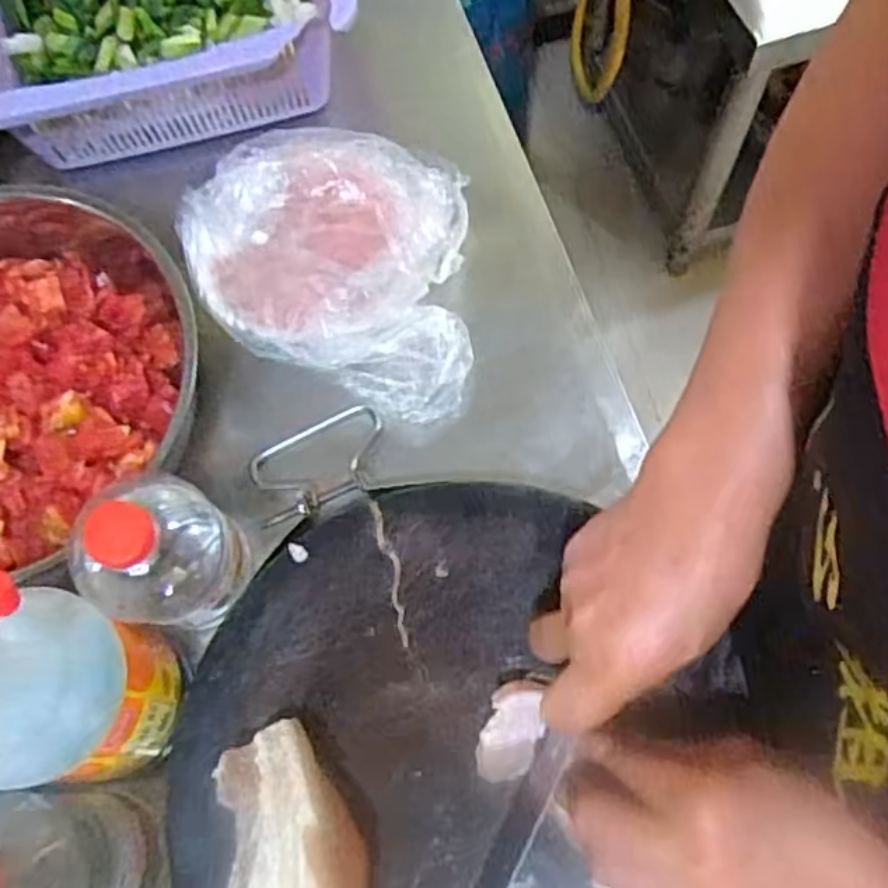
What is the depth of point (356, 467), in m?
0.53
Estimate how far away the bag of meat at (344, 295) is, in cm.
54.7
